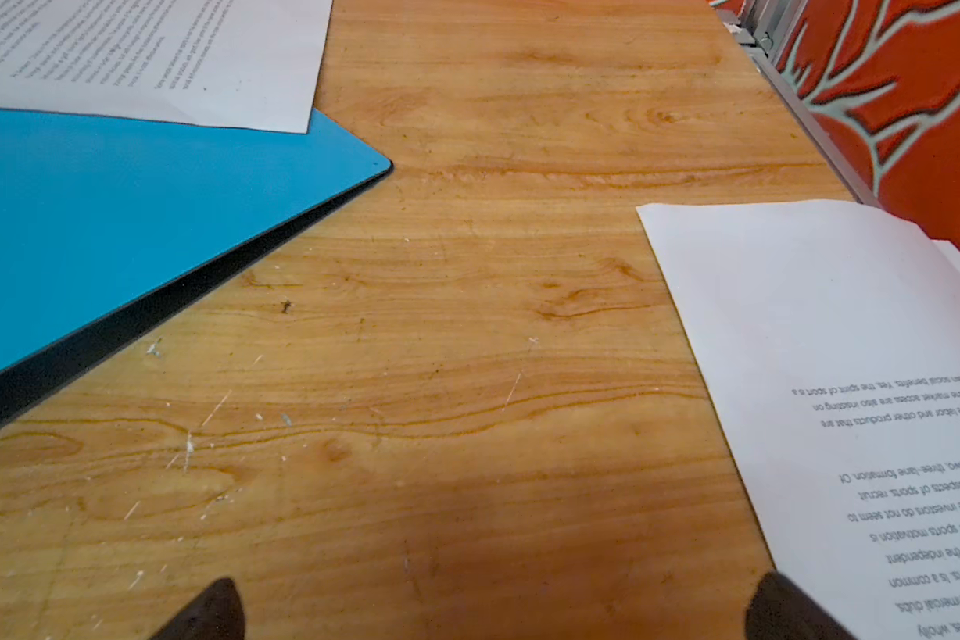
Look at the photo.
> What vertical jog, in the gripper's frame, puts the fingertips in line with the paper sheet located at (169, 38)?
7.8 cm up.
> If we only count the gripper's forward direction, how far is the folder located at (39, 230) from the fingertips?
13.0 cm.
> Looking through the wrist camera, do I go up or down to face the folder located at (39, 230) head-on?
Up.
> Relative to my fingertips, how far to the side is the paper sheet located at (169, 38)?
18.7 cm to the left.
